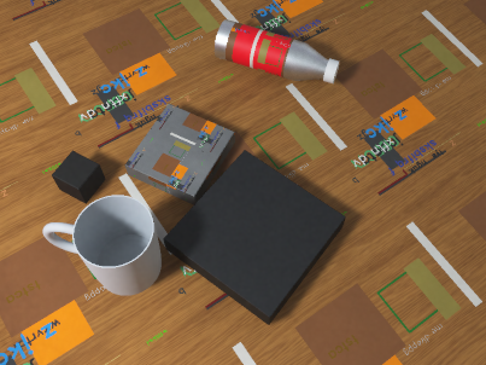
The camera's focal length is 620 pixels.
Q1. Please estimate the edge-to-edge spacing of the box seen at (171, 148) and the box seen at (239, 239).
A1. 0.8 centimetres

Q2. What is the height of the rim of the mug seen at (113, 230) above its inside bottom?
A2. 8.7 centimetres

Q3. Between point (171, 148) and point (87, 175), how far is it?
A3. 9.9 centimetres

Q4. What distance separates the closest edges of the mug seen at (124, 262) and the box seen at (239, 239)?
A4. 0.6 centimetres

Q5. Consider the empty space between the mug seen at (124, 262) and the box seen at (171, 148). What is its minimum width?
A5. 5.8 centimetres

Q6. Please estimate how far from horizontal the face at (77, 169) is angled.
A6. 0 deg

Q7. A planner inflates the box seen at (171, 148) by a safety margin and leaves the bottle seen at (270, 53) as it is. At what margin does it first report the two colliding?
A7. 9.5 centimetres

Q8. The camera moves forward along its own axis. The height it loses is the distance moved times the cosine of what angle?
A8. 28 deg

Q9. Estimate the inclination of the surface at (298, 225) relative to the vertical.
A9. 90 deg

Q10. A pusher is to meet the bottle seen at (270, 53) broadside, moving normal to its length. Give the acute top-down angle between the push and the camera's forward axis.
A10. 20 deg

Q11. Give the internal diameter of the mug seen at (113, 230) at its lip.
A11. 7.4 centimetres

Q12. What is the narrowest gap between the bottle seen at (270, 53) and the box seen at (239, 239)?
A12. 12.6 centimetres

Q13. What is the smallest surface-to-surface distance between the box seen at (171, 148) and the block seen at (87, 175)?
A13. 2.6 centimetres

